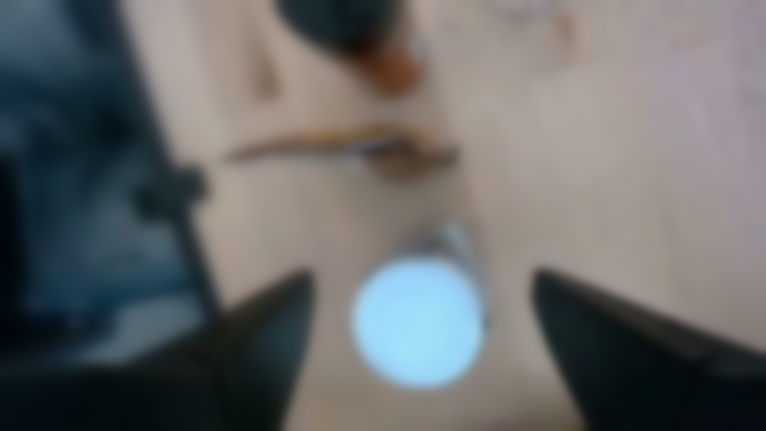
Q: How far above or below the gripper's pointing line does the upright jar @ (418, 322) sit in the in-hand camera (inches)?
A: down: 0.9 inches
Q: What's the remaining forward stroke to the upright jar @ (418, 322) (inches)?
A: 0.6 inches
